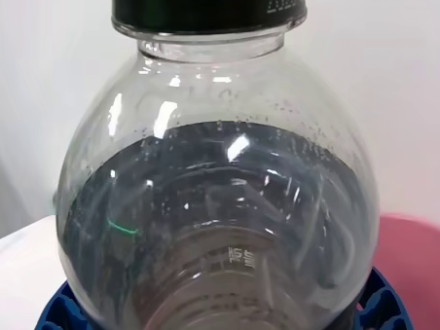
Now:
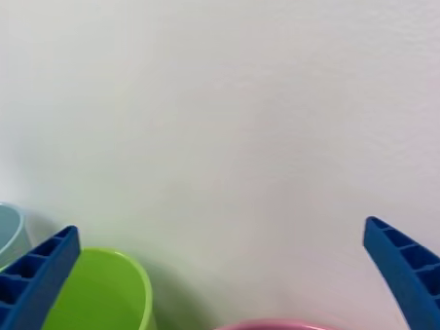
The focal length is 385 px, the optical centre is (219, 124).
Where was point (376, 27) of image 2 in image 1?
[434, 31]
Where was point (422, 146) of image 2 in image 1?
out of view
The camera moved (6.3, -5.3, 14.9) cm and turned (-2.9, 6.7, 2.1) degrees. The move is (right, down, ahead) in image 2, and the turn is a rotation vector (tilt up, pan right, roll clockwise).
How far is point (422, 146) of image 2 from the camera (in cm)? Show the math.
Match in image 1: out of view, so can't triangulate
Estimated depth ~ 16.7 cm
